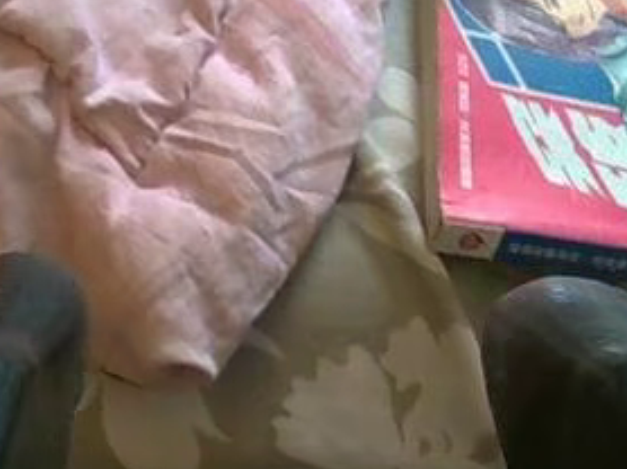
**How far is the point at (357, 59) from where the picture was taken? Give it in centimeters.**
25.3 cm

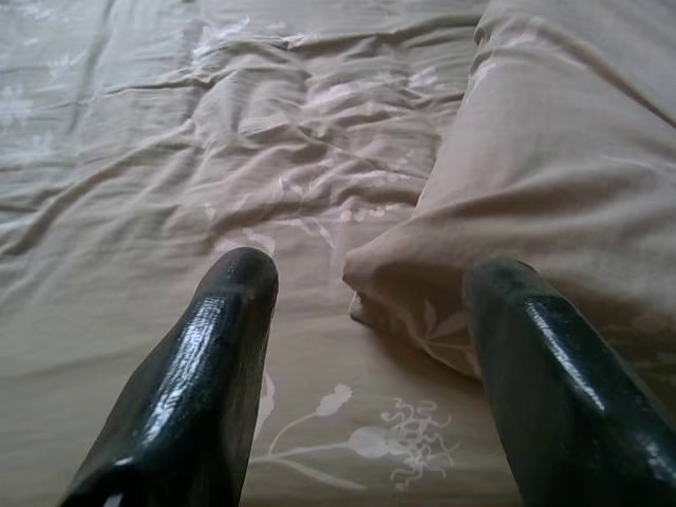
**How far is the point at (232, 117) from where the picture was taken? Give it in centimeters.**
52.0 cm

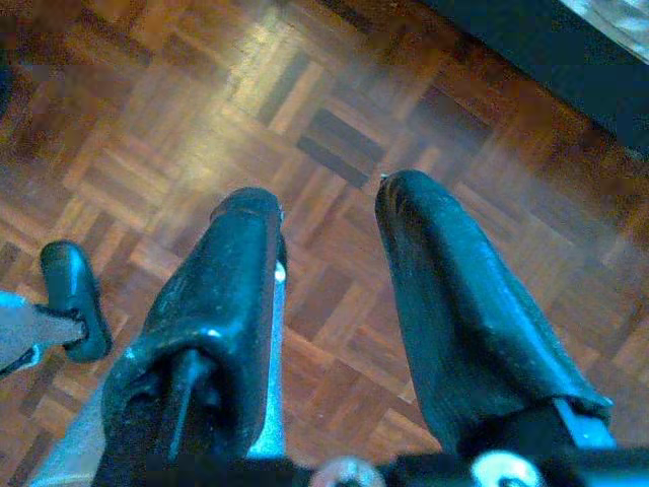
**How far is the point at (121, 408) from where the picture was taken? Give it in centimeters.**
6.4 cm

